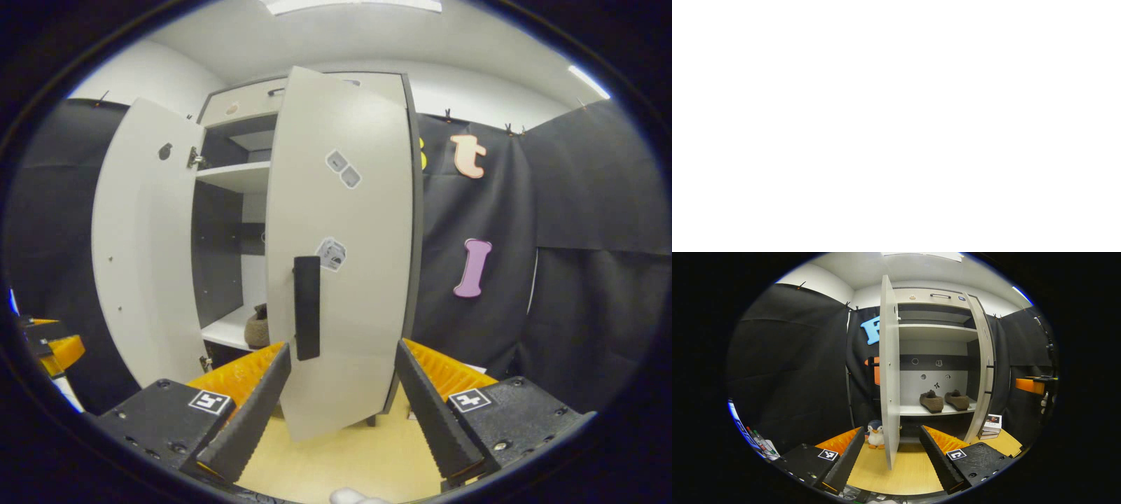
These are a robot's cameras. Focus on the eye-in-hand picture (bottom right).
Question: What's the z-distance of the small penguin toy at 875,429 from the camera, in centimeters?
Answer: 63.9 centimeters or so.

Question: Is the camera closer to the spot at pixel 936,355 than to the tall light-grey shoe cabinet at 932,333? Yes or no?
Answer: No.

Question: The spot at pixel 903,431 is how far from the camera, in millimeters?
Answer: The depth is 604 millimeters.

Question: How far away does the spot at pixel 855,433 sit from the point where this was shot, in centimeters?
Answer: I'd say 12.4 centimeters.

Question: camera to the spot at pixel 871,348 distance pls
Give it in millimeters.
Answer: The depth is 1056 millimeters.

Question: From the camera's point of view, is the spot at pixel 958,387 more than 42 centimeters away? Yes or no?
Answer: Yes.

